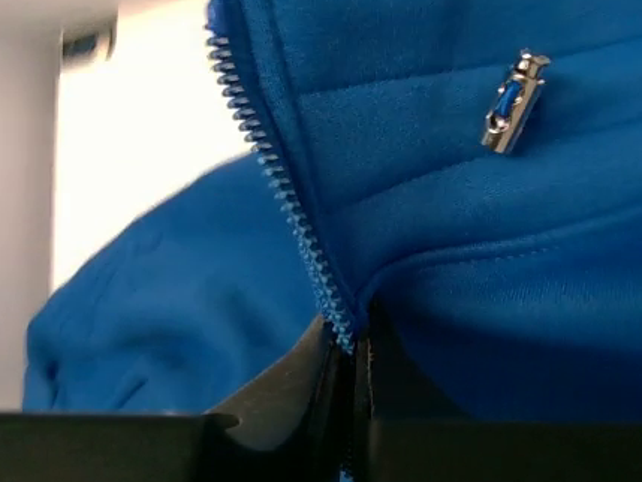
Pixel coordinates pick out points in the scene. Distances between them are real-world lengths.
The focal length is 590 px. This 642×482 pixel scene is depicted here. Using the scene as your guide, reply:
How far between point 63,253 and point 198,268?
0.276 meters

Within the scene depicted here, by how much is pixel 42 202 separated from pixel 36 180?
2.5 centimetres

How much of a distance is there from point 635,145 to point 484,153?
4.8cm

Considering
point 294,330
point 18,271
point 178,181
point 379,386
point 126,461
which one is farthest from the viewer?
point 18,271

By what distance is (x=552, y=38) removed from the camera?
186 mm

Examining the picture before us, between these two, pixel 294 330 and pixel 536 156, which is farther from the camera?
pixel 294 330

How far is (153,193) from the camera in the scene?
1.706 ft

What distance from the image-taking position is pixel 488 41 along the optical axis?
186 millimetres

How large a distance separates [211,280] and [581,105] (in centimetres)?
29.8

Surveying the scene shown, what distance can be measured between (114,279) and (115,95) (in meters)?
0.177

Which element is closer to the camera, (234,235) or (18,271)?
(234,235)

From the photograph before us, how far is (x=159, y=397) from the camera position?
455 mm

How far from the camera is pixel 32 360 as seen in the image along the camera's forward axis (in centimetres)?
60.2

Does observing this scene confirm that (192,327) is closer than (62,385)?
Yes

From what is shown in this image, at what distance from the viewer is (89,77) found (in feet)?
1.976

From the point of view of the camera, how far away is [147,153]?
527 mm

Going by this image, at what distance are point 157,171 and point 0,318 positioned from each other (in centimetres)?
28.2

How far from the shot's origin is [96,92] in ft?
1.943

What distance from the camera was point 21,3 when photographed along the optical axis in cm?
57.6

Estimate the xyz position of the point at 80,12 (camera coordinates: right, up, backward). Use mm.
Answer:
(-231, 220, -591)

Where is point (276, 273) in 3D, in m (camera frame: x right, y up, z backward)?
(-0.029, -0.021, -0.391)

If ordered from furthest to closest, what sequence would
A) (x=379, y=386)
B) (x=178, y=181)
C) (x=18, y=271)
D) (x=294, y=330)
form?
1. (x=18, y=271)
2. (x=178, y=181)
3. (x=294, y=330)
4. (x=379, y=386)

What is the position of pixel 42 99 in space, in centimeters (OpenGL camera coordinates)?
(-30.3, 15.5, -67.4)
